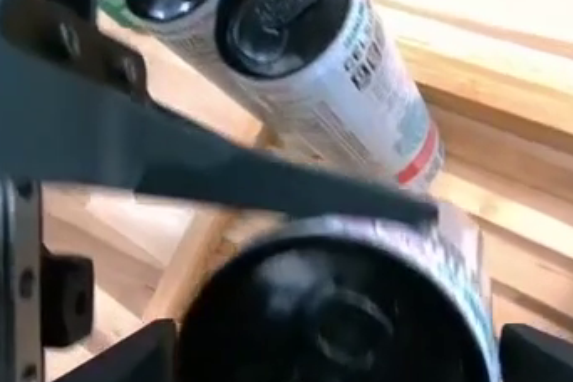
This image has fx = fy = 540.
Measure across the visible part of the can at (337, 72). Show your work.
Real span: about 5.5 cm
Edges: (264, 113), (393, 42)
Span in the image = sqrt((393 - 264)^2 + (113 - 42)^2) = 147 px
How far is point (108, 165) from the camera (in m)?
0.09
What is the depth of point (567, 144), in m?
0.28
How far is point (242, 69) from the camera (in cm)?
18.8
